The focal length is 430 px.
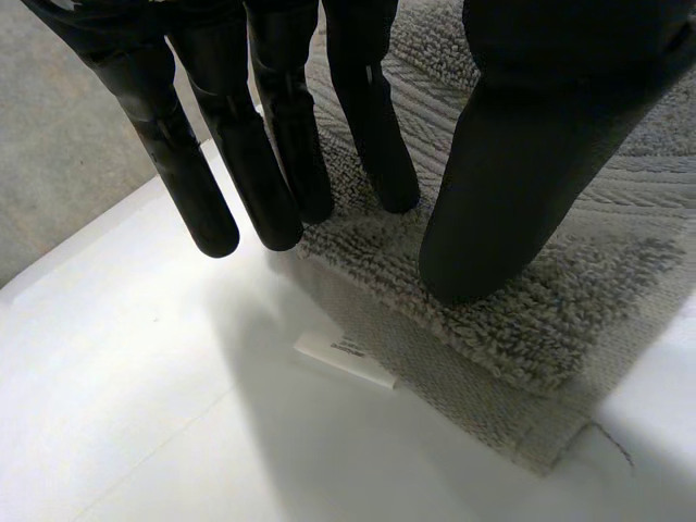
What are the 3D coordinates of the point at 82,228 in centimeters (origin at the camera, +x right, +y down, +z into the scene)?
(-37.1, -5.0, 58.9)

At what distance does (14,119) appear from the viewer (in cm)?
52.2

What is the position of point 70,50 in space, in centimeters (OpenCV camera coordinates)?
(-34.6, -26.6, 52.4)

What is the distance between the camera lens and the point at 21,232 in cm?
56.2

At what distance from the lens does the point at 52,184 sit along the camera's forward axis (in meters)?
0.560

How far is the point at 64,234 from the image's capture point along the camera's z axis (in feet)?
1.915

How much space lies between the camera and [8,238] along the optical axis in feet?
1.833

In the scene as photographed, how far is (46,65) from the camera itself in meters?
0.519

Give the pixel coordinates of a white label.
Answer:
[345,360]

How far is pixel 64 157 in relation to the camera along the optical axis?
0.557 m

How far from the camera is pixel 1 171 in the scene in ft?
1.746
